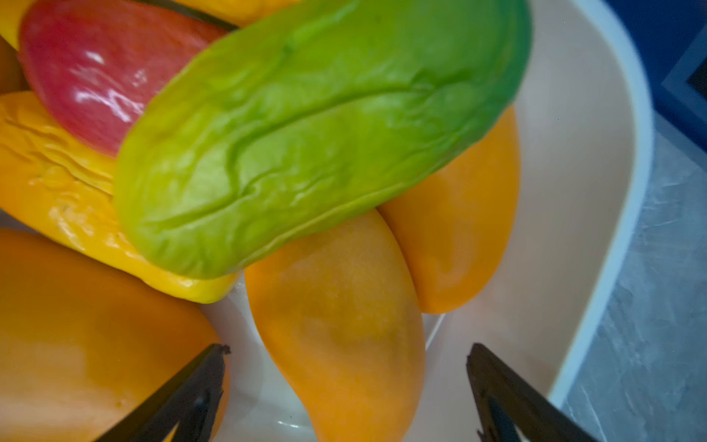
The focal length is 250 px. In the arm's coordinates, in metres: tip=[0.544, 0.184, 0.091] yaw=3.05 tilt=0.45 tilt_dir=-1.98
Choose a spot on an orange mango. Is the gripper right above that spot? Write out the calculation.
Orange mango: at (336, 325)
Spot straight below the gripper: (345, 350)
Error right in the picture ≈ -0.003 m
Error up in the picture ≈ 0.010 m
Picture right, in the arm's axes = (cos(yaw), sin(yaw)) = (cos(3.05), sin(3.05)) = (-0.996, 0.091)
Picture up, in the arm's axes = (-sin(yaw), cos(yaw)) = (-0.091, -0.996)
Move = error right × picture right + error up × picture up = -0.003 × (-0.996, 0.091) + 0.010 × (-0.091, -0.996) = (0.002, -0.010) m
Goal = tip + move = (0.544, 0.184) + (0.002, -0.010) = (0.546, 0.174) m
Distance to move = √(0.002² + (-0.010)²) = 0.010 m
Lined up (within 0.02 m)? 0.010 < 0.02, so yes
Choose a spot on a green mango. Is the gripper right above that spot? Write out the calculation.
Green mango: at (306, 133)
Spot straight below the gripper: (345, 350)
Error right in the picture ≈ -0.015 m
Error up in the picture ≈ 0.069 m
Picture right, in the arm's axes = (cos(yaw), sin(yaw)) = (cos(3.05), sin(3.05)) = (-0.996, 0.091)
Picture up, in the arm's axes = (-sin(yaw), cos(yaw)) = (-0.091, -0.996)
Move = error right × picture right + error up × picture up = -0.015 × (-0.996, 0.091) + 0.069 × (-0.091, -0.996) = (0.009, -0.070) m
Goal = tip + move = (0.544, 0.184) + (0.009, -0.070) = (0.553, 0.114) m
Distance to move = √(0.009² + (-0.070)²) = 0.071 m
Lined up (within 0.02 m)? 0.071 ≥ 0.02, so no
